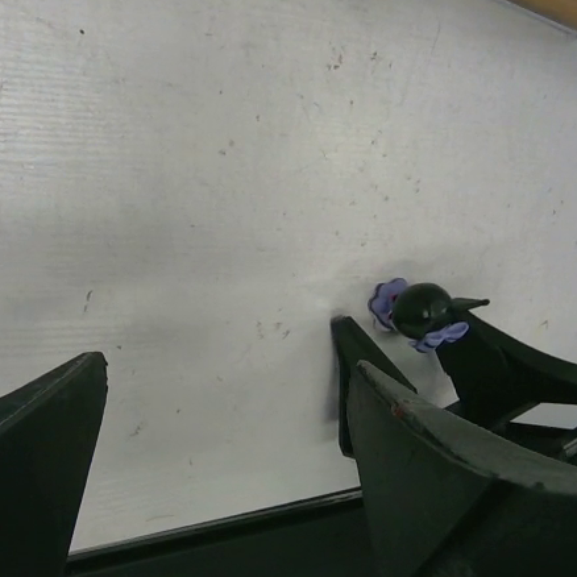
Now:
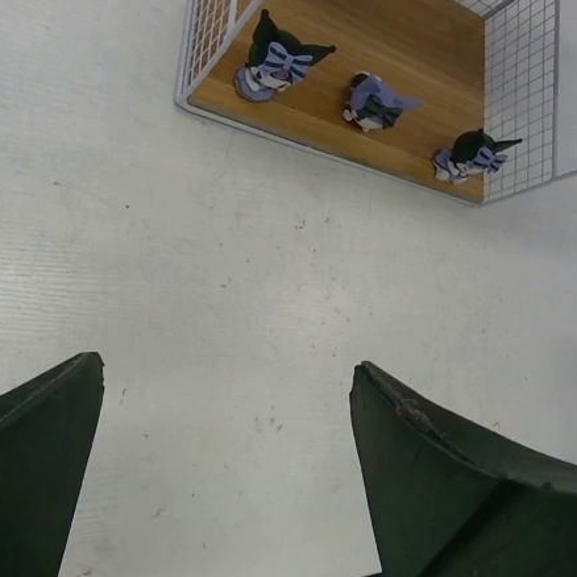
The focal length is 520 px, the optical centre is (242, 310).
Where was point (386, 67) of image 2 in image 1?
out of view
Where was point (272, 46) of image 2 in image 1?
out of view
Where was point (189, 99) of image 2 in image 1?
out of view
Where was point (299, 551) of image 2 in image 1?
[300, 463]
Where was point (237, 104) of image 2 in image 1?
out of view
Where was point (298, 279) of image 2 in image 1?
[325, 143]
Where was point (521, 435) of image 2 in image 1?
[570, 335]
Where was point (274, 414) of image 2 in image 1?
[281, 317]
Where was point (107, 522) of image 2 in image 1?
hidden
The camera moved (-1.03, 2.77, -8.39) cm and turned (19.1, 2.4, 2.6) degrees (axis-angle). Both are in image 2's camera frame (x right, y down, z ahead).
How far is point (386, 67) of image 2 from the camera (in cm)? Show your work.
In image 1: out of view, so can't triangulate
Depth: about 43.2 cm
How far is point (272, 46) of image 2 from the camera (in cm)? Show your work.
In image 1: out of view, so can't triangulate
Depth: about 31.2 cm
